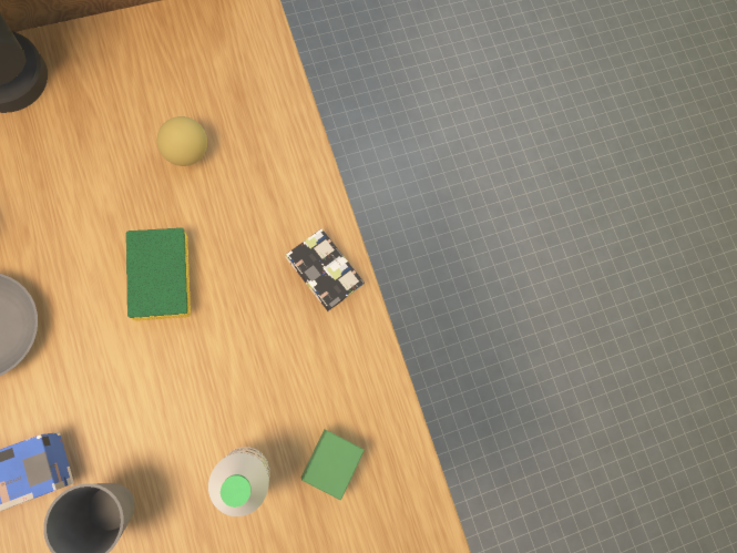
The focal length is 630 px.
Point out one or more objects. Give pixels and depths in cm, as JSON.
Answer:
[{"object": "bottle", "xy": [239, 482], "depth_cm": 63.0}, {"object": "cup", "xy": [88, 522], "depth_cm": 75.3}, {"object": "block", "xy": [331, 464], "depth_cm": 77.7}]

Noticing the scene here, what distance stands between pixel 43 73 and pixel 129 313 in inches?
14.34

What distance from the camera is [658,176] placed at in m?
2.05

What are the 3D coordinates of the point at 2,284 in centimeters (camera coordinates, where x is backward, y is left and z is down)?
(-78.9, 46.8, 1.0)

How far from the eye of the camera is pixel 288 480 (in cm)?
80.9

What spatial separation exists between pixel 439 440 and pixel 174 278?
3.822ft

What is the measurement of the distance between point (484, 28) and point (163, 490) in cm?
180.2

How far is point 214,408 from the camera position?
813 millimetres

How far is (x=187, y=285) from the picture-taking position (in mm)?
821

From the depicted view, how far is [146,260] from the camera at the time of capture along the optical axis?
0.80m

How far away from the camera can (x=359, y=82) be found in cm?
196.8

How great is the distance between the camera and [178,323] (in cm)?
82.8

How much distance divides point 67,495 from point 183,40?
633 millimetres

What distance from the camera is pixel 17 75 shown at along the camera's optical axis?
82.9 centimetres

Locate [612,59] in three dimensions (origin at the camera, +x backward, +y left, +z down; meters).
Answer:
(-2.115, -0.813, -0.726)
